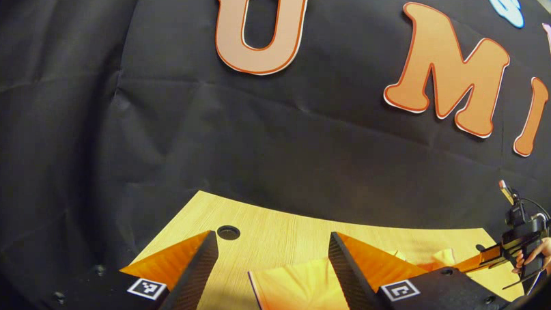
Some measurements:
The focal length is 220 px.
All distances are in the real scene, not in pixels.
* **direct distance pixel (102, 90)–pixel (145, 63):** 155 millimeters.
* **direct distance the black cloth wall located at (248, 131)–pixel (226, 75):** 181 millimeters.
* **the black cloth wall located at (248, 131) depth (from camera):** 573 millimeters.
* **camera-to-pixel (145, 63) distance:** 495 millimeters.
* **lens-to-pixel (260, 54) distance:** 483 millimeters.
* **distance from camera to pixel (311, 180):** 587 millimeters.
